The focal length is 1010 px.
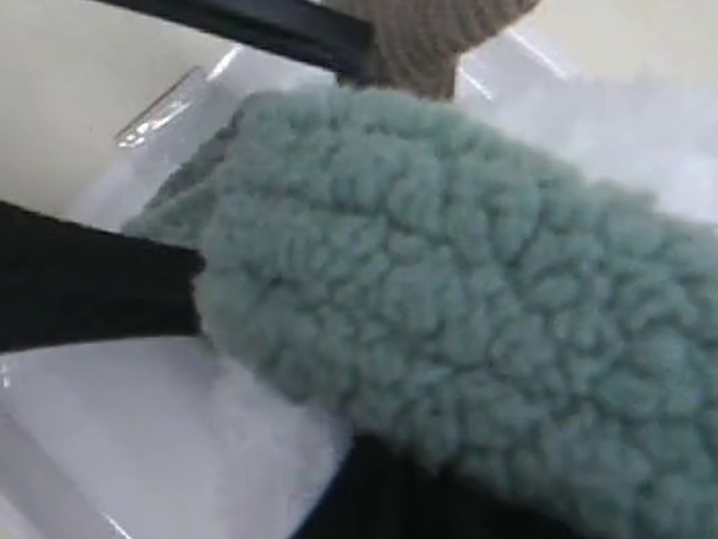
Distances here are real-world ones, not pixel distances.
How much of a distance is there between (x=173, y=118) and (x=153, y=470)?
3.89 inches

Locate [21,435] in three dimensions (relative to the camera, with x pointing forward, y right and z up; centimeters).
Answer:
(28.4, -9.3, -4.6)

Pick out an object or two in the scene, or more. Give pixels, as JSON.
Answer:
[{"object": "scarf", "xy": [595, 367]}]

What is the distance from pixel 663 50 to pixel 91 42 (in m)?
0.164

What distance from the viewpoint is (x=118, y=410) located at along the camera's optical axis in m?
0.283

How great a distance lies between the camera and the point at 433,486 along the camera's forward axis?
0.106 m

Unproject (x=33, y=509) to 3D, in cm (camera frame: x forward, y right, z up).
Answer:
(28.1, -8.9, -6.5)

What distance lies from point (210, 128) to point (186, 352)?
64mm

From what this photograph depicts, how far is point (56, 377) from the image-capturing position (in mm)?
286

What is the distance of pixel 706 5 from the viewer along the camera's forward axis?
28.1 cm

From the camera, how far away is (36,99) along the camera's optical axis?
0.299 metres

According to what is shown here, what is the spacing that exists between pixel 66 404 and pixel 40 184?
0.064 m

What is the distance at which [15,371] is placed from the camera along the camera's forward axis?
0.943ft

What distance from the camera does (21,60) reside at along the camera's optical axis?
301 millimetres

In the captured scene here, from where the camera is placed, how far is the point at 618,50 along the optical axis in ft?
0.924
